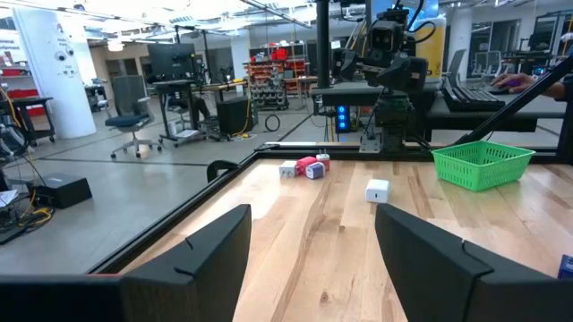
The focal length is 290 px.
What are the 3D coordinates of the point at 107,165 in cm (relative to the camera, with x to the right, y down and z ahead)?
(-235.8, 3.0, 374.7)

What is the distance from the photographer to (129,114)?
11.603 feet

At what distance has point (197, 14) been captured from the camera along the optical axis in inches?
182.15

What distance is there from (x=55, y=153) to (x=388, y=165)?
17.871ft

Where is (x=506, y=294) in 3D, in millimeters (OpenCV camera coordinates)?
(38, 23, 50)

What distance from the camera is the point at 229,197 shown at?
0.593 meters

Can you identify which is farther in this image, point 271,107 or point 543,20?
point 271,107

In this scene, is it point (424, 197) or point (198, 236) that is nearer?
point (198, 236)

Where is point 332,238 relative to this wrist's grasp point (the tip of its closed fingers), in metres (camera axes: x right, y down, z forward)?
(0.054, 0.092, 0.320)

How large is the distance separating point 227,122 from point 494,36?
153.66 inches

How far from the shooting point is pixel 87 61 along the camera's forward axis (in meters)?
4.985

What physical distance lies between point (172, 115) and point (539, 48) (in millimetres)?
5373

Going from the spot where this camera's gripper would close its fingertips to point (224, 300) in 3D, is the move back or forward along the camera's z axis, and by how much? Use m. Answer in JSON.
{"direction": "back", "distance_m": 0.034}

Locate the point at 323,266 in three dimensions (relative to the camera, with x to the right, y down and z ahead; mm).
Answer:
(44, 132, 369)

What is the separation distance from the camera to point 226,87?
14.860 ft

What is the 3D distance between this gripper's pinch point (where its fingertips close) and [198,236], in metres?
0.048

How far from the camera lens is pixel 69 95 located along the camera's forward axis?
4727 millimetres

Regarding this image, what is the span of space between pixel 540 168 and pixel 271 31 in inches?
188.20

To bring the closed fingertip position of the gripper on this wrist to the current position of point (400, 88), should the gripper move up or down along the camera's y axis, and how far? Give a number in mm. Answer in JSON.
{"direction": "up", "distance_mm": 160}

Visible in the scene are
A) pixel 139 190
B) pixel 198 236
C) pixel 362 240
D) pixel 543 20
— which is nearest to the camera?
pixel 198 236

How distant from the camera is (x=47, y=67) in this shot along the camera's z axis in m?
4.509

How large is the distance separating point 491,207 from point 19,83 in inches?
262.69

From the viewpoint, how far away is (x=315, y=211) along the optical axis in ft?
1.681

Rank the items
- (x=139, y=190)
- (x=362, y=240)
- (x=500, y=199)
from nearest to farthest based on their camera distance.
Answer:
(x=362, y=240), (x=500, y=199), (x=139, y=190)

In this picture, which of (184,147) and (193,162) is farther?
(184,147)

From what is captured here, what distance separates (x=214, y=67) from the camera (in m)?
4.880

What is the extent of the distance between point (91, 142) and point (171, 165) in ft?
8.151
